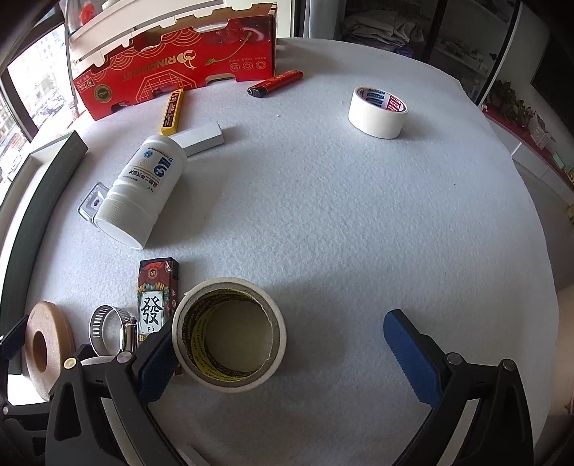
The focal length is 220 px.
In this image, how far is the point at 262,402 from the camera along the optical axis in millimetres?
89

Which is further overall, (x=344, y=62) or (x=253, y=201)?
(x=344, y=62)

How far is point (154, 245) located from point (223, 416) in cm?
11.1

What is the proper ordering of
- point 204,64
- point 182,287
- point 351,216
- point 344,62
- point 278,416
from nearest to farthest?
point 278,416 < point 182,287 < point 351,216 < point 204,64 < point 344,62

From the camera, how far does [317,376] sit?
3.77 inches

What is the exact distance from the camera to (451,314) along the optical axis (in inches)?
4.24

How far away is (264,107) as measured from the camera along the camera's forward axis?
0.640ft

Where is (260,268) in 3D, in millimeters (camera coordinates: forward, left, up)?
(122, 14, -20)

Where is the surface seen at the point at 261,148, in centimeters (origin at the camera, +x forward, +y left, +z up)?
(16.6, 2.0, 6.6)

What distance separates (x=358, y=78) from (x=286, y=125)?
6.40 inches

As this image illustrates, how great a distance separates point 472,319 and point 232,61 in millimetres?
333

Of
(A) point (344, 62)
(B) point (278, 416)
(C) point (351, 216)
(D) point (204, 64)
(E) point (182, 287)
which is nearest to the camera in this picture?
(B) point (278, 416)

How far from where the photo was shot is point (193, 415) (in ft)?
0.271

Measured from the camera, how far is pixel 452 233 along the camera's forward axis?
0.440 feet

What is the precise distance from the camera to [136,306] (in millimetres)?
109

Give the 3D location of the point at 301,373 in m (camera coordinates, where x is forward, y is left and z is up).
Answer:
(0.097, -0.007, -0.070)

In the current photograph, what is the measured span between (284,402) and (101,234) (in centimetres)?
17.3

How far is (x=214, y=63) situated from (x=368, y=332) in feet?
0.982

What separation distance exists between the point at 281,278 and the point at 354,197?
73 millimetres

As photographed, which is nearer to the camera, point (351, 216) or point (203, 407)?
point (203, 407)

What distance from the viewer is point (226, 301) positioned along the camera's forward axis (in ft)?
0.360

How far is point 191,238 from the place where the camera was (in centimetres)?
13.0

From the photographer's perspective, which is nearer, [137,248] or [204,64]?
[137,248]
